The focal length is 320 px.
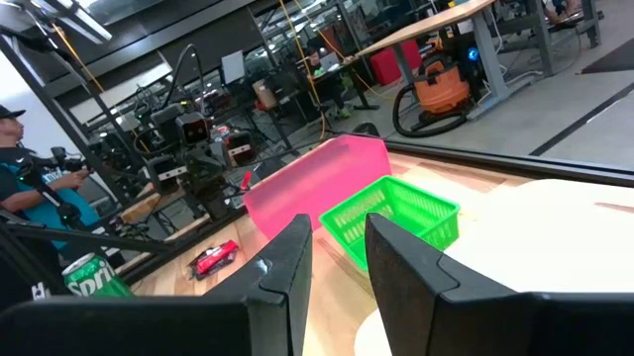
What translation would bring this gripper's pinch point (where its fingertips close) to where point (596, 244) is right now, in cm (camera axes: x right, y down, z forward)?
(19.5, 3.1, 12.5)

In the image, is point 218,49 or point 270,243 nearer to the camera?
point 270,243

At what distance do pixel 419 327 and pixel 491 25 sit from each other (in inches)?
141.28

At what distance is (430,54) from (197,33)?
2.922 metres

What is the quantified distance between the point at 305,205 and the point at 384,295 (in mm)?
426

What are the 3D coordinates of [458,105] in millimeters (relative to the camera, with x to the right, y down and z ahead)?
(1311, -658, 2965)

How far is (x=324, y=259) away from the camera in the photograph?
439 mm

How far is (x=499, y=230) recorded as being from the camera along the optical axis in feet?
0.758

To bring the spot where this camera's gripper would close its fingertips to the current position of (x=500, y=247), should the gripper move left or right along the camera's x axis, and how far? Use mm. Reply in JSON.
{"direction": "right", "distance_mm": 123}

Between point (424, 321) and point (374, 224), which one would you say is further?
point (374, 224)

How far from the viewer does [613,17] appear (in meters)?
3.338

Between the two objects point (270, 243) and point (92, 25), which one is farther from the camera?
point (92, 25)

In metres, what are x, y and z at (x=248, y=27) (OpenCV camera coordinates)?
(-0.896, -1.988, 4.277)

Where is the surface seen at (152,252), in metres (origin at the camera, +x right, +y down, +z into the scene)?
(-0.365, 0.170, 0.718)

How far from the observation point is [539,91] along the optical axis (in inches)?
104.07

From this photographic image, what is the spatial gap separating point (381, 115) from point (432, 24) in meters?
1.411

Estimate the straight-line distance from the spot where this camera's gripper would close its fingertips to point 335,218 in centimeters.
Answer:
32.1

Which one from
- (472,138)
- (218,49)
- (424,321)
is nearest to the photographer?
(424,321)

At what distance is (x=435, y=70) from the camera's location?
9.577ft

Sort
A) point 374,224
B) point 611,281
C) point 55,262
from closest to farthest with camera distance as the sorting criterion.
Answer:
point 374,224 → point 611,281 → point 55,262

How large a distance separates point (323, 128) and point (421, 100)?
170.5 cm

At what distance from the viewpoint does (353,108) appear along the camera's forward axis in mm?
4775

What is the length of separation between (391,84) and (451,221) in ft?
16.538

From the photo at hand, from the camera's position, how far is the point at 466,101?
116.30 inches

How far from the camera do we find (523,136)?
2.138 m

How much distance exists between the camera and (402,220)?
42.4 cm

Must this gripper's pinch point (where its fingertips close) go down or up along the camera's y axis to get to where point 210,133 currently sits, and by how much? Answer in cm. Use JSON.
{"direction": "up", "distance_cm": 9.8}
